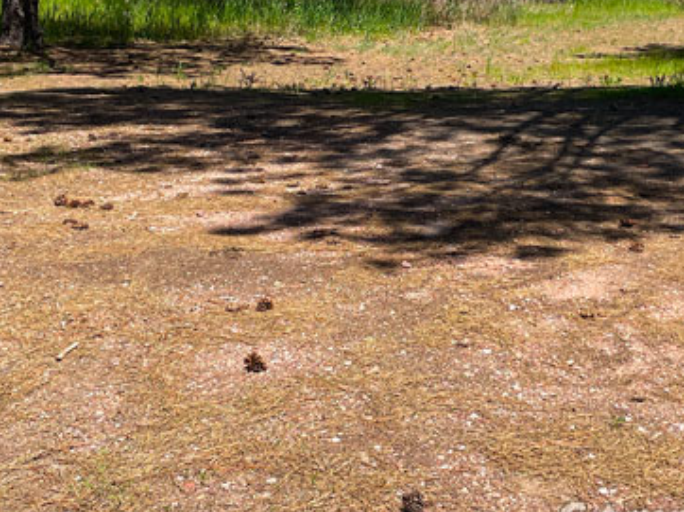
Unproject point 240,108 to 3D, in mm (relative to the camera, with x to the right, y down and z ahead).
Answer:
(-833, -1225, 7882)

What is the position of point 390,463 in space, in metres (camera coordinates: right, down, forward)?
(0.13, 0.56, 2.60)

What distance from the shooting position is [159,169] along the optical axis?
5853 millimetres

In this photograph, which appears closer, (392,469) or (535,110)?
(392,469)

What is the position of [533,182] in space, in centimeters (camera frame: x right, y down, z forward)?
(111, -43, 540)

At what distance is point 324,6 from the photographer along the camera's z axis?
1572 cm

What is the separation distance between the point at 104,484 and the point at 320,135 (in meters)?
4.54

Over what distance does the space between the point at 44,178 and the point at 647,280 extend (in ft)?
11.5

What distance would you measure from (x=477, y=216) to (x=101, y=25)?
9630 millimetres

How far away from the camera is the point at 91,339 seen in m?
3.41

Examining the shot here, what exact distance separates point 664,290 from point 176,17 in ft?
37.0

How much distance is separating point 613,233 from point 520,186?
3.20ft

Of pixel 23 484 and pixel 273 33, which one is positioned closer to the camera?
pixel 23 484

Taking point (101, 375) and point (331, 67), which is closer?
point (101, 375)

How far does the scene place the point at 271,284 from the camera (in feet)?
12.7

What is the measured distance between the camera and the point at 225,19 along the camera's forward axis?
46.5 ft

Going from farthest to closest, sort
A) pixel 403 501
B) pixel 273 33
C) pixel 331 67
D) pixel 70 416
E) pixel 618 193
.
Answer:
pixel 273 33, pixel 331 67, pixel 618 193, pixel 70 416, pixel 403 501

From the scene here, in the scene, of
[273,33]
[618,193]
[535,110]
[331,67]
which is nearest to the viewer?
[618,193]

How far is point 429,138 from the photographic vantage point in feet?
21.5

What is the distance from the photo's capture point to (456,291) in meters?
3.73

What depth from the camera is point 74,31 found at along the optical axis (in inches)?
504

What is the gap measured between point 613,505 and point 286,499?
2.71 ft

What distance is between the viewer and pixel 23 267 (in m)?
4.12
